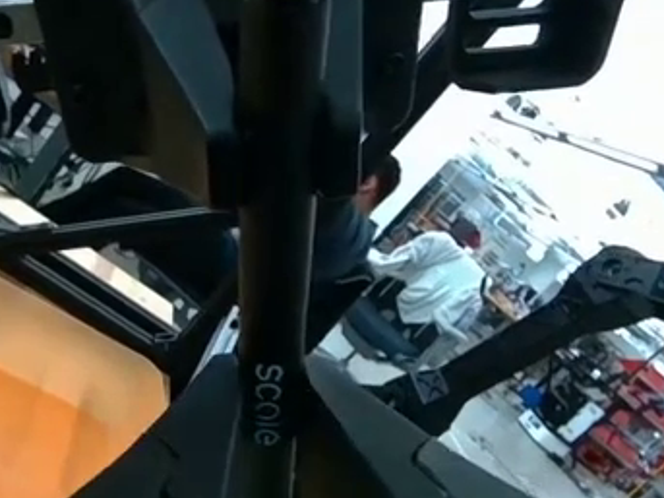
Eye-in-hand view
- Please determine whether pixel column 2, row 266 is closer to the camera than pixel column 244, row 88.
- no
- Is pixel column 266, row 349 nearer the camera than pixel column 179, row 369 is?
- yes
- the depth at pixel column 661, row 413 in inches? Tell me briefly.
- Pixel column 661, row 413 sits 207.1 inches from the camera.
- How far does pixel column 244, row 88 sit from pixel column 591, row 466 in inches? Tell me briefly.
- Measured in 3D, the distance from pixel column 591, row 466 to pixel column 244, row 88 is 241.6 inches.
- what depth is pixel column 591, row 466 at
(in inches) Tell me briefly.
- In camera coordinates, pixel column 591, row 466 has a depth of 218.3 inches.
